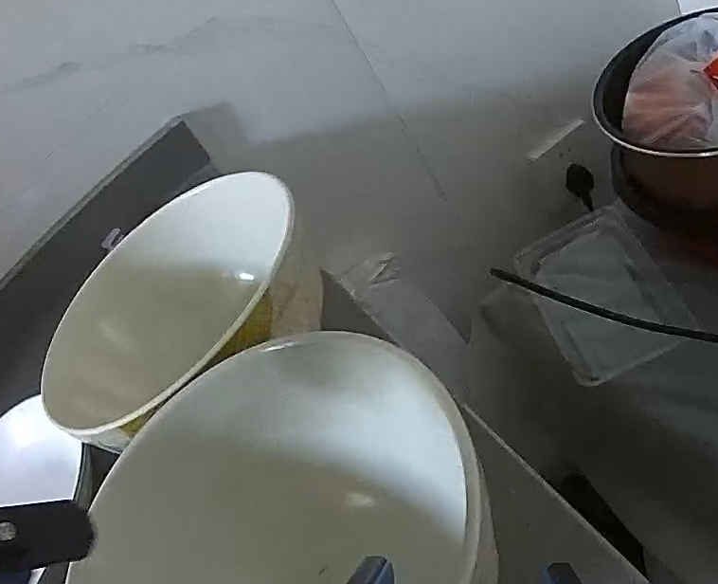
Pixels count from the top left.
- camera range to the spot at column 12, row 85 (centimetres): 49
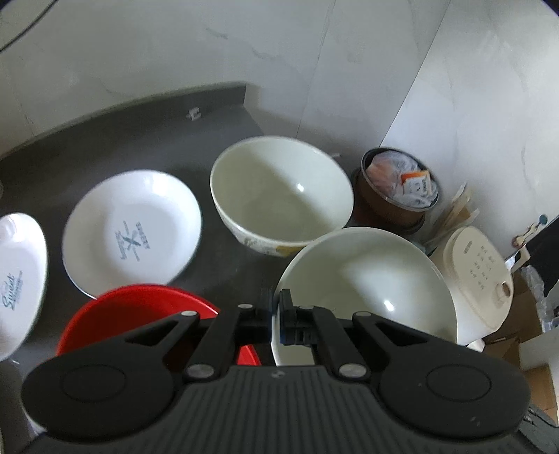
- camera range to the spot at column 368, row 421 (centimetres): 4
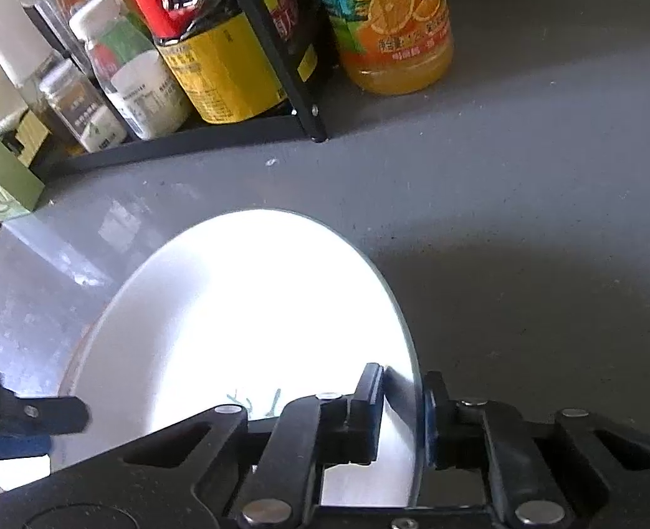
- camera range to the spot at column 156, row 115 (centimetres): 35
